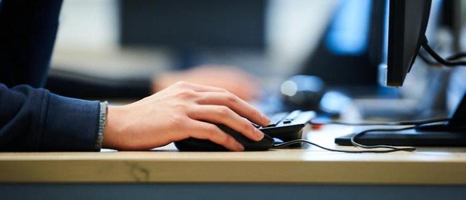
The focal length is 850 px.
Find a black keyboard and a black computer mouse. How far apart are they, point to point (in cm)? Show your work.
Black keyboard: pixel (287, 125), depth ≈ 108.5 cm
Black computer mouse: pixel (217, 147), depth ≈ 101.1 cm
Difference in the image plane ≈ 9.1 cm
Depth difference = 108.5 - 101.1 = 7.4 cm
Distance = √(difference in the image plane² + depth difference²) = √(9.1² + 7.4²) = 11.7 cm
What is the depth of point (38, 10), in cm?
137.2
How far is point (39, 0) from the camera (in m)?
1.362
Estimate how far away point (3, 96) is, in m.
0.977
